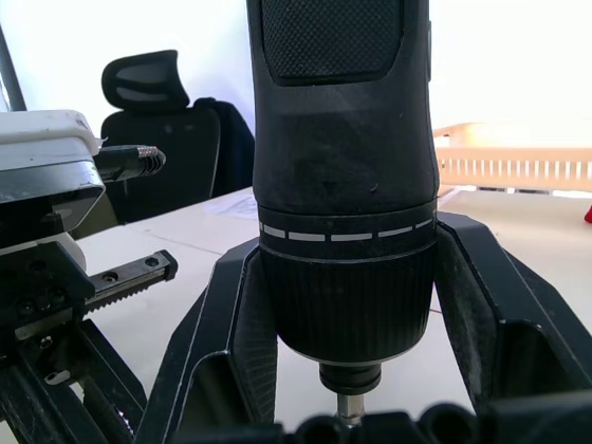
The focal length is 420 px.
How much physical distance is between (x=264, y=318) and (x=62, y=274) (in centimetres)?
9.5

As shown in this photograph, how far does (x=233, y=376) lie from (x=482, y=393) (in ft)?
0.131

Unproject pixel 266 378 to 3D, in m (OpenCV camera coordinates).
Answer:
(-0.005, 0.029, 0.077)

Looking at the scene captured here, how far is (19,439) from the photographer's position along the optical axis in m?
0.116

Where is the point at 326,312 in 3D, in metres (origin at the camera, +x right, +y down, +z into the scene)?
(0.006, 0.018, 0.080)

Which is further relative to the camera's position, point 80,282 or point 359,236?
point 80,282

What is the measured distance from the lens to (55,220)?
0.144 meters

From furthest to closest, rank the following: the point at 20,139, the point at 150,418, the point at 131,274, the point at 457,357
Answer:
the point at 131,274, the point at 20,139, the point at 457,357, the point at 150,418

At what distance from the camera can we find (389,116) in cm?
7.1

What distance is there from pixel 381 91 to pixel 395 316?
4.3 centimetres

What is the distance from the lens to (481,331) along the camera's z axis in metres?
0.063

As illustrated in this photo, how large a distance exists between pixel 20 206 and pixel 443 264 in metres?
0.123

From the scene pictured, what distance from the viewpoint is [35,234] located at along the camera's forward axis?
0.141 m

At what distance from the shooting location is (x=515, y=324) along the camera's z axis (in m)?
0.059

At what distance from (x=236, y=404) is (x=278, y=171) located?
0.040 m

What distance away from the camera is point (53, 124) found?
0.122 m

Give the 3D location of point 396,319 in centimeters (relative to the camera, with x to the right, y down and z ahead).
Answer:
(2.0, 2.0, 8.2)

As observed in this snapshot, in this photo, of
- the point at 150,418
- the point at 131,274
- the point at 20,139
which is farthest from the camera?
the point at 131,274

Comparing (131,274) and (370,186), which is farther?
(131,274)

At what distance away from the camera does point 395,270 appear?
7.6 centimetres

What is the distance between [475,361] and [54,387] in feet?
0.388

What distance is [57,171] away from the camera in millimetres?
121
